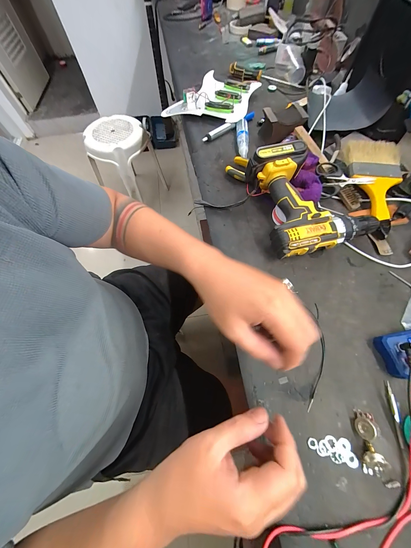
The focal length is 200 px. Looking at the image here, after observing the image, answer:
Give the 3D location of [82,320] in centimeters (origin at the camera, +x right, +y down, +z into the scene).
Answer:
(-17.6, 6.6, 29.4)

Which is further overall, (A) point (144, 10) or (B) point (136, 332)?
(A) point (144, 10)

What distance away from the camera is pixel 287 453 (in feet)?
0.618

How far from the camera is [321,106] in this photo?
501 millimetres

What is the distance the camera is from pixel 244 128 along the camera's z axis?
0.526 metres

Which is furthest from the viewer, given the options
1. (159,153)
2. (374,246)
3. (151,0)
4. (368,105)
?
(159,153)

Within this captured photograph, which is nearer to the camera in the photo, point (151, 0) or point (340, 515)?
point (340, 515)

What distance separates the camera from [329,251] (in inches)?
15.08

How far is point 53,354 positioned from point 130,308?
0.186 meters

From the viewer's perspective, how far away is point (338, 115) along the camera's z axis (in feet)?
1.832

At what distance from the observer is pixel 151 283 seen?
21.95 inches

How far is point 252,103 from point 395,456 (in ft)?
2.804

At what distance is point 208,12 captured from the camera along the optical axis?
2.884 feet

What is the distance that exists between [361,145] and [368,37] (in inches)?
13.49

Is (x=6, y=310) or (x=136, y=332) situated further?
(x=136, y=332)

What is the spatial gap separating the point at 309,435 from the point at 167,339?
0.337 metres

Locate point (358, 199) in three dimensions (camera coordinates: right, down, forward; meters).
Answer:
(0.318, -0.155, 0.424)

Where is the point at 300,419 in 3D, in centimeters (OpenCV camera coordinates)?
(12.8, 19.6, 27.4)

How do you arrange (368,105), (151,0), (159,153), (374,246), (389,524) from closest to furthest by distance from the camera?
(389,524)
(374,246)
(368,105)
(151,0)
(159,153)

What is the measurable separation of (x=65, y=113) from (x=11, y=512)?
244.4 cm

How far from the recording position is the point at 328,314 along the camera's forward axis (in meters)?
0.333

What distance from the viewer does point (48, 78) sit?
1.838m

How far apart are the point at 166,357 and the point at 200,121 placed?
0.629 m
